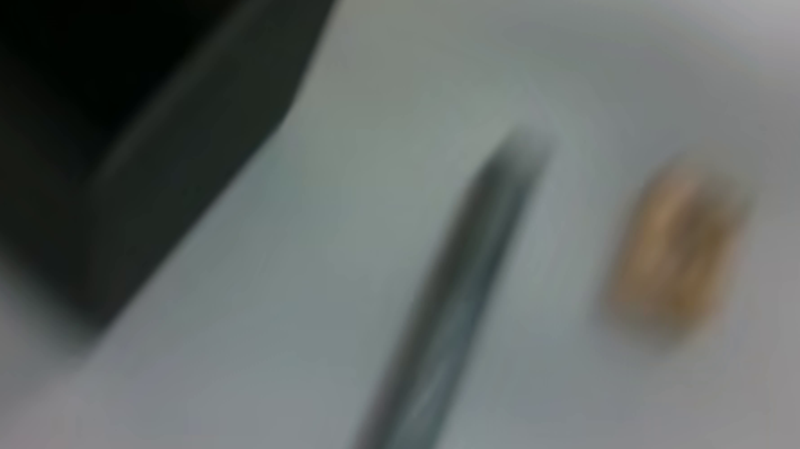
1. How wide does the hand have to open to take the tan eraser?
Best guess: 25 mm.
